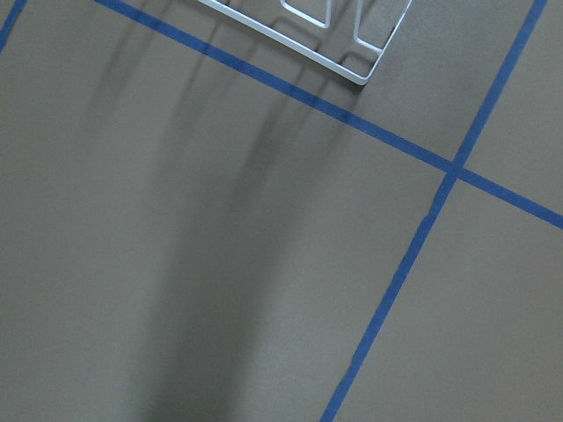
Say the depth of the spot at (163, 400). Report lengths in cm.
About 35.1 cm
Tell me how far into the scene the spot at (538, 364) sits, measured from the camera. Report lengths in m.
About 0.338 m
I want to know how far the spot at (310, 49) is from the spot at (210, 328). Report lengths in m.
About 0.251 m
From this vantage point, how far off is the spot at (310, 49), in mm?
About 341 mm
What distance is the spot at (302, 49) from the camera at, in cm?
About 33.6 cm
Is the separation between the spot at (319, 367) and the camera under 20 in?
Yes
